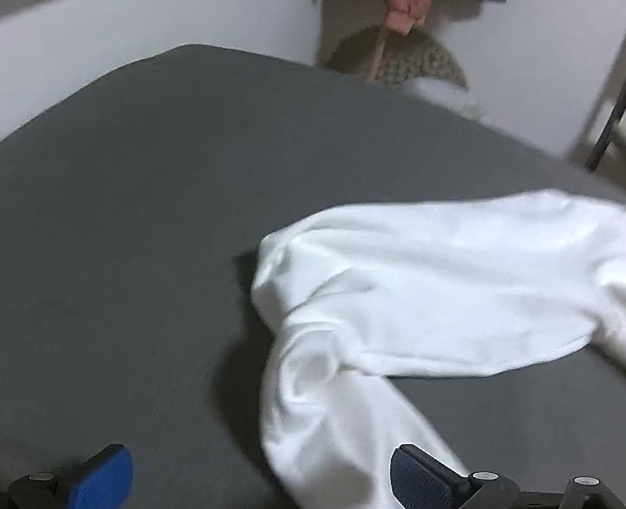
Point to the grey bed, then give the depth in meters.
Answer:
(75, 256), 0.240 meters

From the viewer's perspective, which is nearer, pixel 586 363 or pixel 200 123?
pixel 586 363

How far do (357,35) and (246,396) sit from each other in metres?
1.539

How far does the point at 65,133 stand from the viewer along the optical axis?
34.1 centimetres

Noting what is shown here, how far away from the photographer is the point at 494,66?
1503 millimetres

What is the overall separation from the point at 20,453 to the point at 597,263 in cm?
38.3

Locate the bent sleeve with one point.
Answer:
(343, 405)

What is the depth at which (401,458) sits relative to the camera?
0.134m

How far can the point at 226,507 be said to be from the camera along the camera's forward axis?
159 mm

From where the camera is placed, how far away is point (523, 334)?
0.250 m

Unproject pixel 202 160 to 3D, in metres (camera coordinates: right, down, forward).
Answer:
(-0.078, -0.070, 0.333)

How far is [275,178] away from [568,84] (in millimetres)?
1581

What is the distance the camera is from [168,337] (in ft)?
0.702

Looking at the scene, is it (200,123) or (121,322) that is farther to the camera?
(200,123)

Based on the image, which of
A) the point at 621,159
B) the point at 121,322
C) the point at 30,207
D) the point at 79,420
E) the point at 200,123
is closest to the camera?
the point at 79,420

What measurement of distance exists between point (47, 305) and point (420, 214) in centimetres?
22.9

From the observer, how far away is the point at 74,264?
0.771 feet

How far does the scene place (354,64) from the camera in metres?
1.517

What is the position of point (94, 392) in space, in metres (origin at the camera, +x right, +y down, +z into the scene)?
(-0.095, 0.058, 0.182)
